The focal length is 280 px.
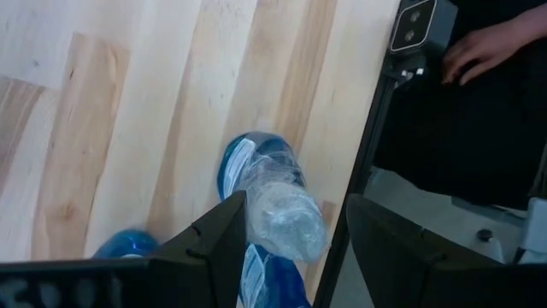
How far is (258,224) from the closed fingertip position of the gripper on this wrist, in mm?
23

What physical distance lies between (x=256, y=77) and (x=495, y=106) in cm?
49.7

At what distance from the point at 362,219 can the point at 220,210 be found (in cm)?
4.5

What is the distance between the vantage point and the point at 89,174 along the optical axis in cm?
24.3

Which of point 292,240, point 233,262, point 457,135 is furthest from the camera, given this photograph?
point 457,135

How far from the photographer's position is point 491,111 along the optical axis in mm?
521

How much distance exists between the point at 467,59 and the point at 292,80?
1.318ft

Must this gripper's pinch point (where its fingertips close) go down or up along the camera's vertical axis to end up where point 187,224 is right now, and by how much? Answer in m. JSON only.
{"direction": "down", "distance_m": 0.050}

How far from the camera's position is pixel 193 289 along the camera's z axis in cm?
5.2

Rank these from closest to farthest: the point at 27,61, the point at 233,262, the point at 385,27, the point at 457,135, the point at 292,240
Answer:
1. the point at 233,262
2. the point at 292,240
3. the point at 27,61
4. the point at 385,27
5. the point at 457,135

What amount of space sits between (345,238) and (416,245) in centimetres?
27.7

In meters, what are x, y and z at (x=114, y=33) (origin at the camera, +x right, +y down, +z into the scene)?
(-0.139, -0.104, 0.236)

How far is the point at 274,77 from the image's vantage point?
0.28 m

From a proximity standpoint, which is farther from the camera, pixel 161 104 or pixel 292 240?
pixel 161 104

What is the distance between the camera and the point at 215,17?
25.7 centimetres

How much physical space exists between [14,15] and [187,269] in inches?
11.11

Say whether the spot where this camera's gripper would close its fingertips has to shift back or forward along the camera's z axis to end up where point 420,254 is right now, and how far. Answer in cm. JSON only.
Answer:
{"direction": "back", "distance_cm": 4.7}

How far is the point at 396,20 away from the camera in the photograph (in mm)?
296

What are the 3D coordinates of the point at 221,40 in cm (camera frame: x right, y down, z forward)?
(-5.1, -10.8, 26.1)

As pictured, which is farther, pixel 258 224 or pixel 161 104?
pixel 161 104

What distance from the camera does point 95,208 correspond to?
247mm

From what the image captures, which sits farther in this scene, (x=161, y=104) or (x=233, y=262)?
(x=161, y=104)

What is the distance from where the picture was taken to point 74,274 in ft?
0.11

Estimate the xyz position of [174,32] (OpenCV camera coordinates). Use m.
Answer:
(-0.092, -0.111, 0.249)

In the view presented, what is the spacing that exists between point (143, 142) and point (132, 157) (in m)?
0.02

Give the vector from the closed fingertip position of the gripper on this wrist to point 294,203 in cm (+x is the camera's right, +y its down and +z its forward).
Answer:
(-0.2, 0.2, 1.0)

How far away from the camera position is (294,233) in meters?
0.12
